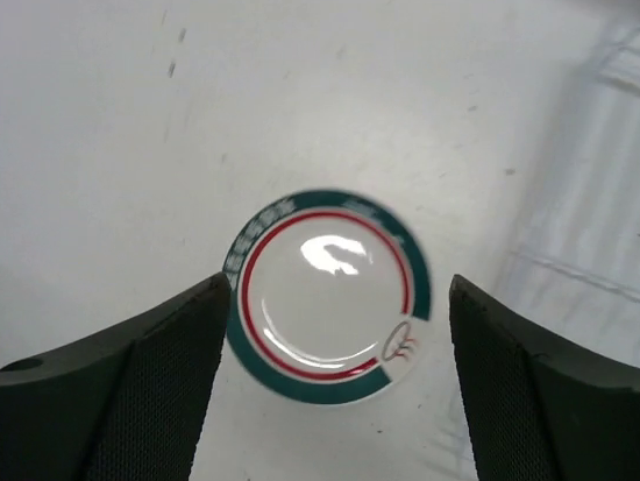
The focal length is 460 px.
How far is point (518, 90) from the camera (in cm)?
45.7
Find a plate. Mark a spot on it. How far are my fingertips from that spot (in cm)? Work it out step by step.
Where the fingertips would meet: pixel (338, 285), depth ≈ 14.9 cm
Plate: pixel (340, 297), depth ≈ 44.8 cm
Forward = object depth - fingertip depth = 44.8 - 14.9 = 29.9 cm
Right of the fingertips ≈ -1.1 cm
Down from the fingertips ≈ 4.5 cm
Distance = √(forward² + right² + down²) = √(29.9² + (-1.1)² + 4.5²) = 30.3 cm
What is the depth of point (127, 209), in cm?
46.2
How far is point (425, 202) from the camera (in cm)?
45.2
